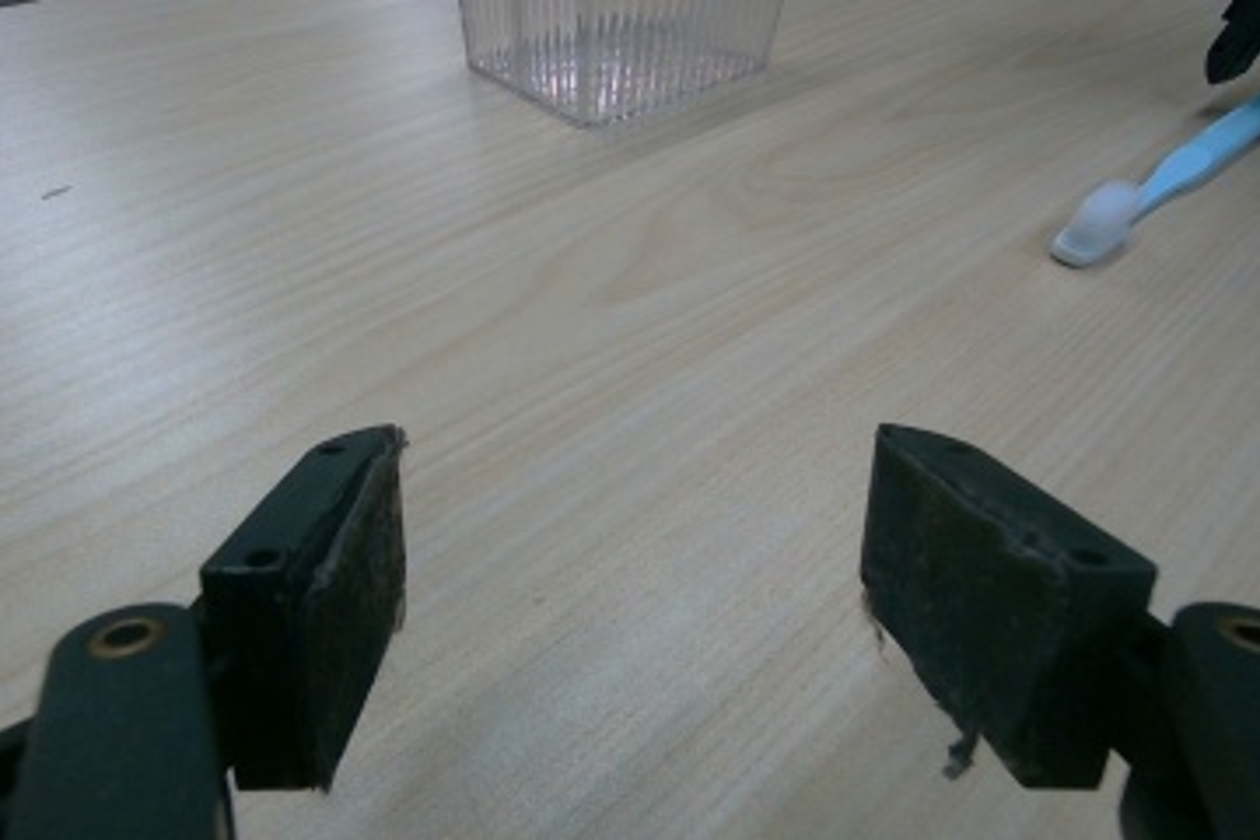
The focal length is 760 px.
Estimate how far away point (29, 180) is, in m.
0.238
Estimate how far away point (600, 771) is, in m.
0.116
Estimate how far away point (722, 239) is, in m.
0.219
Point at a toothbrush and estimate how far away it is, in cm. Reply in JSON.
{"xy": [1121, 201], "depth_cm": 21.3}
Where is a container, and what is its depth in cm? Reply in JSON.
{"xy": [607, 61], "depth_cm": 25.1}
